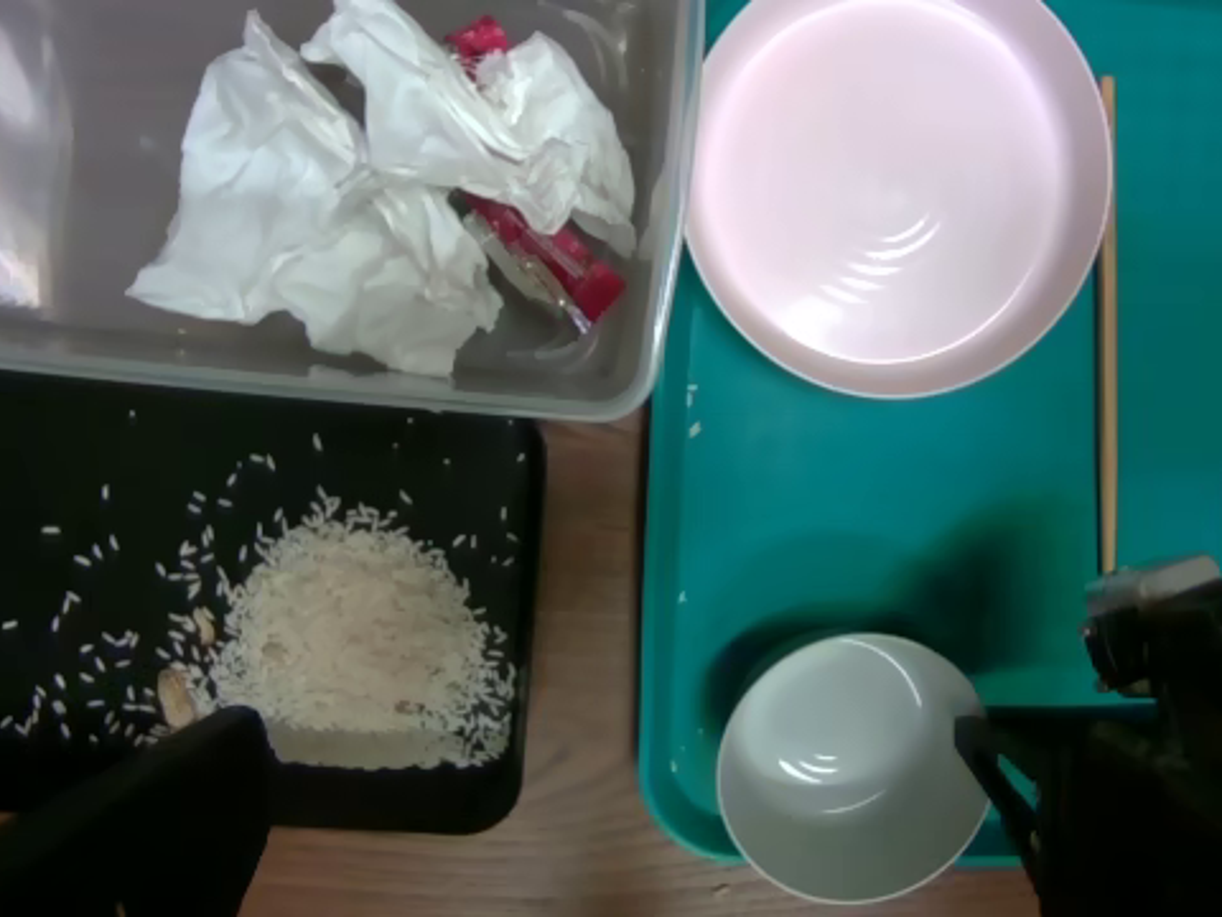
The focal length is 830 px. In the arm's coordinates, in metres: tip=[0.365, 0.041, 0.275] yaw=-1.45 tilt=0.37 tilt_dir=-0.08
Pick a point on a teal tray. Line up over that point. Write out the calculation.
Teal tray: pixel (859, 513)
Spot straight below the gripper: (622, 479)
Offset right in the image ≈ 0.110 m
Offset up in the image ≈ -0.015 m
Image right, in the arm's axes = (cos(yaw), sin(yaw)) = (cos(-1.45), sin(-1.45)) = (0.121, -0.993)
Image up, in the arm's axes = (-sin(yaw), cos(yaw)) = (0.993, 0.121)
Move = offset right * image right + offset up * image up = 0.110 * (0.121, -0.993) + (-0.015) * (0.993, 0.121) = (-0.002, -0.111) m
Goal = tip + move = (0.365, 0.041) + (-0.002, -0.111) = (0.363, -0.070) m
Length of the move = sqrt((-0.002)^2 + (-0.111)^2) = 0.111 m
Lined up to begin with (within 0.02 m)? 0.111 >= 0.02, so no
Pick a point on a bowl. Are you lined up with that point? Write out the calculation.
Bowl: pixel (854, 801)
Spot straight below the gripper: (622, 479)
Offset right in the image ≈ 0.109 m
Offset up in the image ≈ -0.152 m
Image right, in the arm's axes = (cos(yaw), sin(yaw)) = (cos(-1.45), sin(-1.45)) = (0.121, -0.993)
Image up, in the arm's axes = (-sin(yaw), cos(yaw)) = (0.993, 0.121)
Move = offset right * image right + offset up * image up = 0.109 * (0.121, -0.993) + (-0.152) * (0.993, 0.121) = (-0.138, -0.127) m
Goal = tip + move = (0.365, 0.041) + (-0.138, -0.127) = (0.227, -0.086) m
Length of the move = sqrt((-0.138)^2 + (-0.127)^2) = 0.188 m
Lined up (within 0.02 m)? 0.188 >= 0.02, so no
